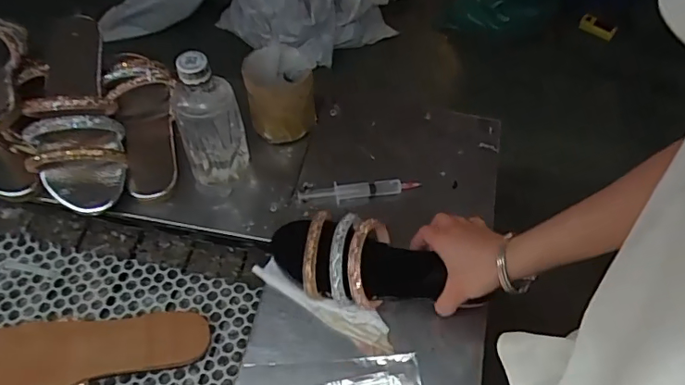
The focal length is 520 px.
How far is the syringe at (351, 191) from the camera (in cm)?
62.4
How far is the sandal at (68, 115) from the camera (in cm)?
60.3
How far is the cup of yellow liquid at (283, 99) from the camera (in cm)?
65.0
